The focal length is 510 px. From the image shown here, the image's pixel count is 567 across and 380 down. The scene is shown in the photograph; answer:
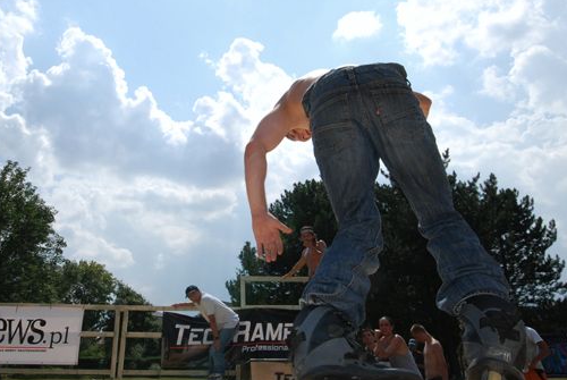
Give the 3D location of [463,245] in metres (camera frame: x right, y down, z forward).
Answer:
(0.72, 0.22, 2.02)

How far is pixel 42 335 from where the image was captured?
333 inches

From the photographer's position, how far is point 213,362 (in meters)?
7.46

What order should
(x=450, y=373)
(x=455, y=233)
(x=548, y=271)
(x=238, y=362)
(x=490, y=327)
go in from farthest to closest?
(x=548, y=271) → (x=450, y=373) → (x=238, y=362) → (x=455, y=233) → (x=490, y=327)

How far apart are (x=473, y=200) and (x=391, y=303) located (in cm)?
642

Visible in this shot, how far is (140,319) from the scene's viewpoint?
5218cm

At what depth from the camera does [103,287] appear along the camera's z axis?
5835 cm

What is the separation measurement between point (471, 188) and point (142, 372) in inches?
810

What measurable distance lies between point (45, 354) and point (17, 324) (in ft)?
2.26

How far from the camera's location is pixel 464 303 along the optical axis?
6.23 feet

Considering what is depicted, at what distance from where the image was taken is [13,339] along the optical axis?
8344 millimetres

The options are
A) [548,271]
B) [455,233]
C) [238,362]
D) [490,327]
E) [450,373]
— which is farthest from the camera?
[548,271]

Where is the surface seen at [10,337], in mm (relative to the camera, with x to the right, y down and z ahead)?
(-4567, 2471, 8353)

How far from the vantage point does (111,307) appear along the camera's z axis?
316 inches

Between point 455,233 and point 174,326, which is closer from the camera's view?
point 455,233

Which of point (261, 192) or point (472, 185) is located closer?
point (261, 192)

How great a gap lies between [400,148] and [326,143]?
1.03ft

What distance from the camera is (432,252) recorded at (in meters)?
2.17

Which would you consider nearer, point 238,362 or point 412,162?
point 412,162

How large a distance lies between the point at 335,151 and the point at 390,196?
886 inches

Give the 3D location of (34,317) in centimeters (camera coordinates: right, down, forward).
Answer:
(-424, 217, 852)

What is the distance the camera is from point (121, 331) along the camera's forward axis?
8179mm

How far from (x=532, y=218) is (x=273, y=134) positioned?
84.4 ft
